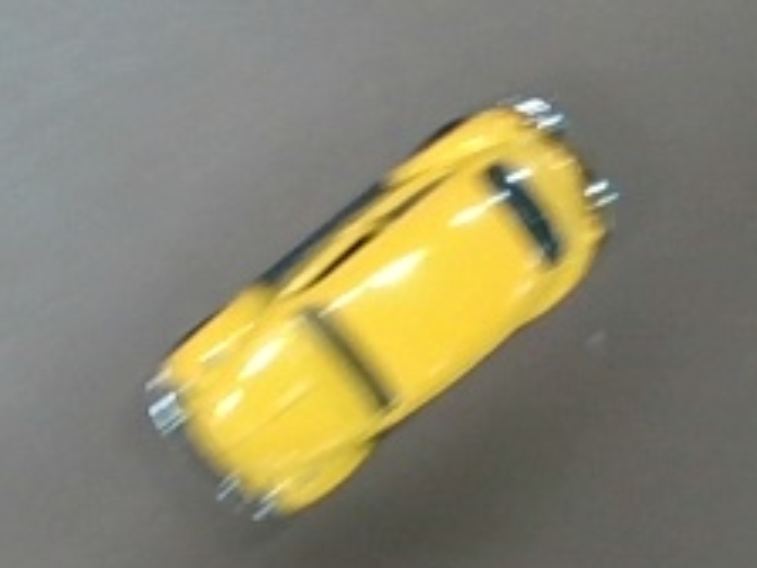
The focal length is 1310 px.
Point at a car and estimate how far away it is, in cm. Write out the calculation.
Pixel: (376, 302)
Edge pixels: (204, 458), (577, 156)
Size in pixels = √((577 − 204)² + (458 − 156)²) = 480 px
Physical size ≈ 10.9 cm
Distance from the camera = focal length × physical size / size in pixels = 1310 × 10.9 / 480 = 29.7 cm
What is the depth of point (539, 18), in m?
0.31
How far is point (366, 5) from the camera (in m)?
0.31
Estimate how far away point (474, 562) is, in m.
0.33
